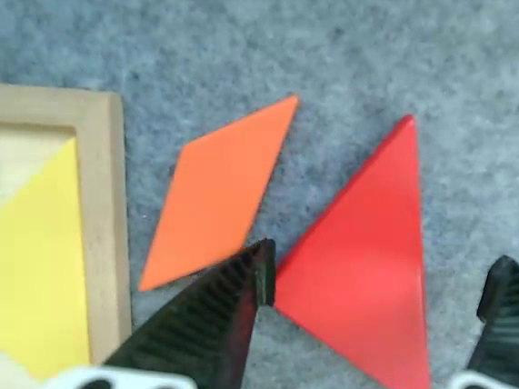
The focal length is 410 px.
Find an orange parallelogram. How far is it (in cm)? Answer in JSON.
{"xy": [217, 193], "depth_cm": 11.5}
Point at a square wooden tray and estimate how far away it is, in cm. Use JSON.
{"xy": [105, 220], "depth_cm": 11.8}
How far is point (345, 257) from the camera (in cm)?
11.6
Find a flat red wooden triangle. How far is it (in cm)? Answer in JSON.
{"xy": [378, 220], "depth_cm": 11.3}
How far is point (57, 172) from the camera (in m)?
0.115
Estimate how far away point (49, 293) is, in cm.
12.4
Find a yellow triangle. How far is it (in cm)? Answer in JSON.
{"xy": [41, 248], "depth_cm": 12.1}
